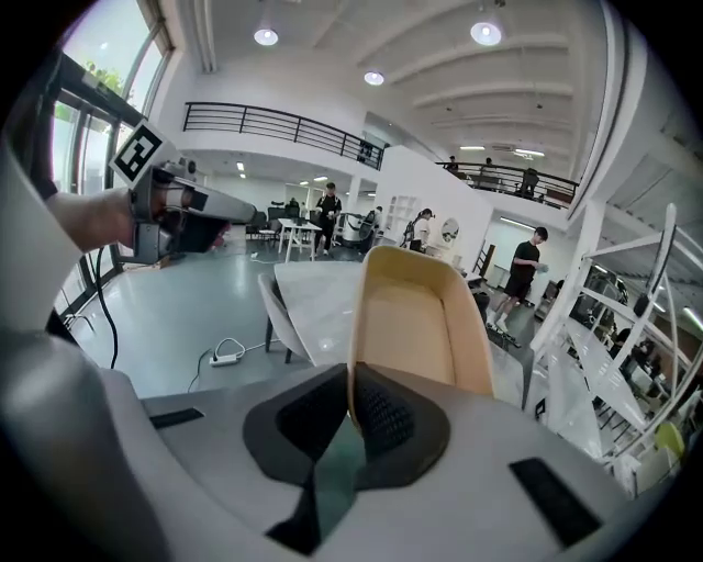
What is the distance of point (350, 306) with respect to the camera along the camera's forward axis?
63.6 centimetres

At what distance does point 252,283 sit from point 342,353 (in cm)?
207.7

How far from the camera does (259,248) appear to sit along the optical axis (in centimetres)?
348.0

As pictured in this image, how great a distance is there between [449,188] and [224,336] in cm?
488.8

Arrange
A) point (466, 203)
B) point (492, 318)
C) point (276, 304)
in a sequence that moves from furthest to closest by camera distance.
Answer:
1. point (466, 203)
2. point (492, 318)
3. point (276, 304)

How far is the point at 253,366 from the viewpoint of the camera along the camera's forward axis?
989mm

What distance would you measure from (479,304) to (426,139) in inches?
322.53

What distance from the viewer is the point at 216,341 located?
41.98 inches

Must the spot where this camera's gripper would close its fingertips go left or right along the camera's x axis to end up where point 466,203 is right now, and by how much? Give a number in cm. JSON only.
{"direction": "right", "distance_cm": 259.8}

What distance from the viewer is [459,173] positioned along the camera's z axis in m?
4.381

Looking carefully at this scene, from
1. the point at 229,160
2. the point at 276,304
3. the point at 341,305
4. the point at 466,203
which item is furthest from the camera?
the point at 229,160

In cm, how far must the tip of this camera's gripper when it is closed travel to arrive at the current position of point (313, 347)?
34.4

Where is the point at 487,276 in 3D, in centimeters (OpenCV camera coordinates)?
(426.3, -18.1, 438.2)

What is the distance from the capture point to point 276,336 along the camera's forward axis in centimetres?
130.5

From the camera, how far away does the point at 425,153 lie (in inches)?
232.65

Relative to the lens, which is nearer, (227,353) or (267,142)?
(227,353)

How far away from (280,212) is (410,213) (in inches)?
137.21

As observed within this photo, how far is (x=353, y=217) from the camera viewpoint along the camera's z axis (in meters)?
4.735

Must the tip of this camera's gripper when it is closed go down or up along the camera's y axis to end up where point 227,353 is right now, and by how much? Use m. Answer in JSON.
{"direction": "down", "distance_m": 0.486}

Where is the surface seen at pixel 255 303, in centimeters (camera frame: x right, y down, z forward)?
(-106.2, 23.9, 165.8)

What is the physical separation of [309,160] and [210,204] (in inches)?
207.65

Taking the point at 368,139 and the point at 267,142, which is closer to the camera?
the point at 267,142

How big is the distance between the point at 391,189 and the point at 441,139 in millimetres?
4532

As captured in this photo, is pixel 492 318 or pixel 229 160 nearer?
pixel 492 318

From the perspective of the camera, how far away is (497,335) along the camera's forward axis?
5.424ft

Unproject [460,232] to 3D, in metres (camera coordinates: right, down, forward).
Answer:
(2.487, -1.139, 3.313)

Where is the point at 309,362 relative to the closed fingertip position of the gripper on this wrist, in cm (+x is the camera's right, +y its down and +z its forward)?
(-31.4, 55.3, 103.6)
